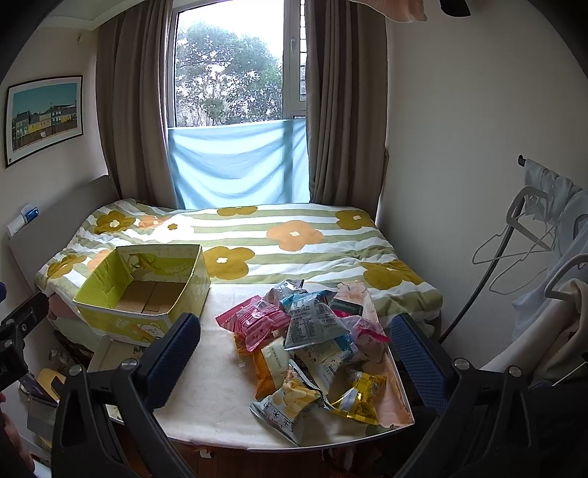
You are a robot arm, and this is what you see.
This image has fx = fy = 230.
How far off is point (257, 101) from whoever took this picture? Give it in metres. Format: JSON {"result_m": 1.336}
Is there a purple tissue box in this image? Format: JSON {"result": false}
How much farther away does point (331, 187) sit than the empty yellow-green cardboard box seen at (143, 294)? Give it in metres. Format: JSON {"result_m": 0.977}
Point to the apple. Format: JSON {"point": null}
